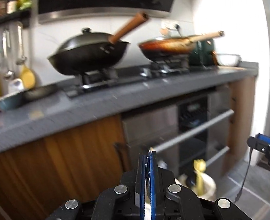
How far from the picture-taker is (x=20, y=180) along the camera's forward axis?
0.311m

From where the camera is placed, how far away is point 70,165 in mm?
383

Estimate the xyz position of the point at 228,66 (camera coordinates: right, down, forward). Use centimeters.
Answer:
(62.5, -30.3, 91.6)

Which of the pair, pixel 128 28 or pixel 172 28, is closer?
pixel 128 28

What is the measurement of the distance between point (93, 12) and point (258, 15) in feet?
3.513

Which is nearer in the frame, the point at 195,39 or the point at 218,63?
the point at 195,39

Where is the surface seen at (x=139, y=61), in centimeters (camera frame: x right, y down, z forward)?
(2.9, -32.8, 104.9)

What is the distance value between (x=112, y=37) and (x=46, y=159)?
39.5cm

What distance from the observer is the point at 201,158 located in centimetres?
68.2

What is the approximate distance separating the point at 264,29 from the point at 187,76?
792 mm

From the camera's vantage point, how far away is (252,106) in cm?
92.3

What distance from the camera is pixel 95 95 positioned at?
1.355ft

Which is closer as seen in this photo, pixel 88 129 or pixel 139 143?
pixel 88 129

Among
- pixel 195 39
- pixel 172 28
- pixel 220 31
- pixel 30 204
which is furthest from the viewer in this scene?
pixel 172 28

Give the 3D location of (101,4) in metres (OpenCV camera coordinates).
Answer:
(-0.208, -0.610, 0.763)

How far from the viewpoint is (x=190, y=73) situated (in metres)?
0.632

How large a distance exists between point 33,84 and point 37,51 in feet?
0.610

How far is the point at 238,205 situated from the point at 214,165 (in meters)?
0.374

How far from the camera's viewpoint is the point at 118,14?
895 mm

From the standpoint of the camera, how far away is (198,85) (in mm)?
522

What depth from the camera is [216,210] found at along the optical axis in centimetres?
5.6

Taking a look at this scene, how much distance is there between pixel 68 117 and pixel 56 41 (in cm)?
66.4

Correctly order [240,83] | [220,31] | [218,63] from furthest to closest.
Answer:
[218,63] → [240,83] → [220,31]
